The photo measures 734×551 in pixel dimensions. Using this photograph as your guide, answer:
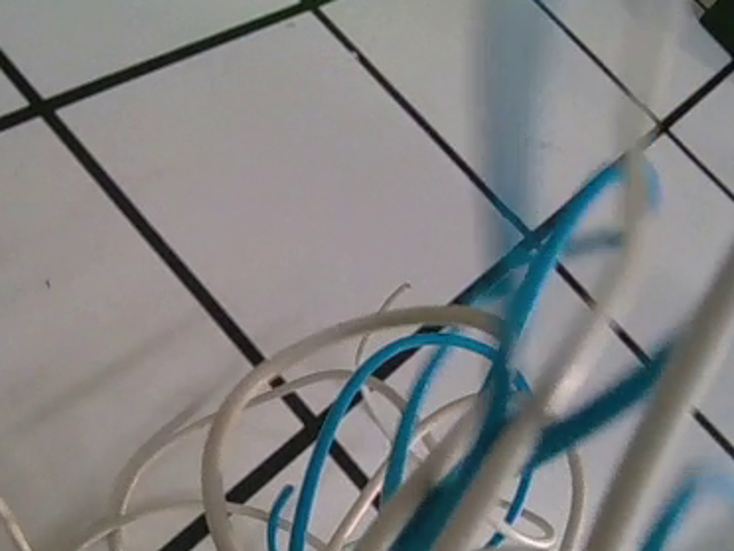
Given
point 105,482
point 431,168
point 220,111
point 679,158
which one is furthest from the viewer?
point 679,158

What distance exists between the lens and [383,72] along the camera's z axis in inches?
9.75

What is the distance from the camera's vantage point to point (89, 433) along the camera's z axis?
0.146 m

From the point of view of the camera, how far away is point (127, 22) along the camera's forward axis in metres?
0.209

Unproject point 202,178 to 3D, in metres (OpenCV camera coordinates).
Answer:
(-0.041, -0.024, 0.193)

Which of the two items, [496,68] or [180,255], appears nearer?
[180,255]

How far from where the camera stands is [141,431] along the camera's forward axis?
15.2 centimetres

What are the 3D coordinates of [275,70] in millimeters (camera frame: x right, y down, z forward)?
(-27, -58, 225)

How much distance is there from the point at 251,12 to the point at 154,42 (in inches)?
1.43

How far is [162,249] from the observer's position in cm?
17.6

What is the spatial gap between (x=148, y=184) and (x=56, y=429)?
0.217ft

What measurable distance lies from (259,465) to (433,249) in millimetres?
84

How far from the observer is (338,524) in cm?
16.1

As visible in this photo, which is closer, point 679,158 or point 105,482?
point 105,482

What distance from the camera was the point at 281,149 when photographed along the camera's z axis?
8.28 inches

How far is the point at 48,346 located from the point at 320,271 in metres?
0.070

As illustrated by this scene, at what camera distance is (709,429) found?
0.758 ft

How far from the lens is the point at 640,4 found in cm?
35.0

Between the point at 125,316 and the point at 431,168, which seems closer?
the point at 125,316

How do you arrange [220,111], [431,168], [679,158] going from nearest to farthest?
[220,111]
[431,168]
[679,158]

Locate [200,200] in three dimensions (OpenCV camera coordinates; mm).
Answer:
(-41, -18, 189)

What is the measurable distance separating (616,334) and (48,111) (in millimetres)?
166

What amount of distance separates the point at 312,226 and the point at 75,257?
62 mm
